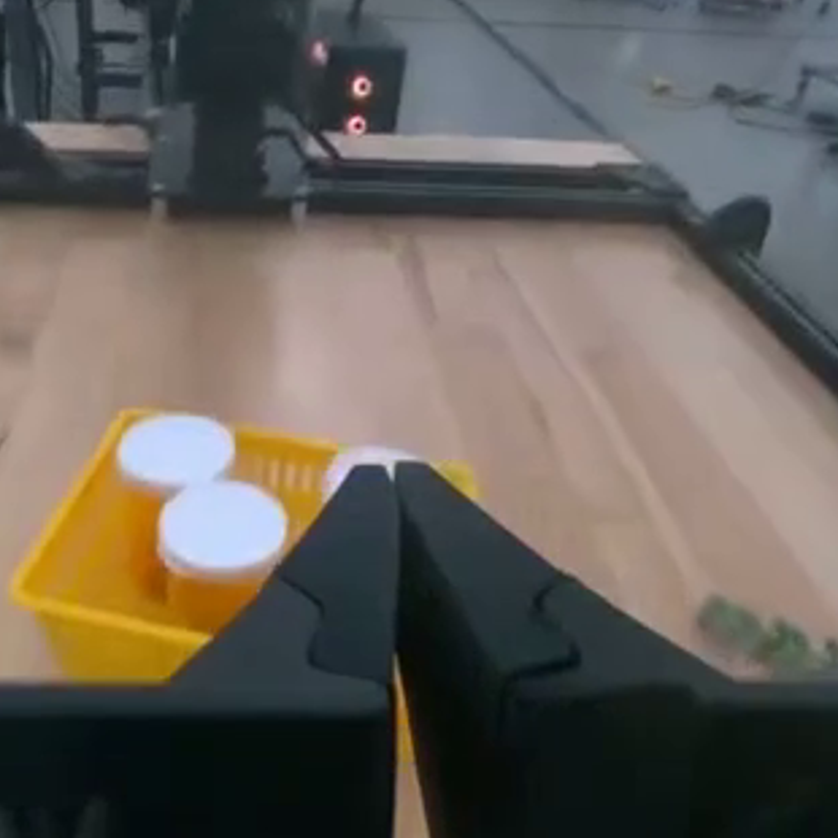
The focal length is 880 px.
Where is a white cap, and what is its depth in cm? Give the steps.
Position in the image: (225, 520)
Edge pixels: (160, 531), (285, 531)
Size in pixels = 285 - 160 = 125 px
Actual size ≈ 4.3 cm
Depth = focal length × actual size / size in pixels = 880 × 4.3 / 125 = 30.3 cm
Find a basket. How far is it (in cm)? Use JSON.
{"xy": [122, 642], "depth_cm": 29.2}
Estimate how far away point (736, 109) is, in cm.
399.7
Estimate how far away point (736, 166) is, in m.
3.554
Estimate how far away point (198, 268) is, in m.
0.615
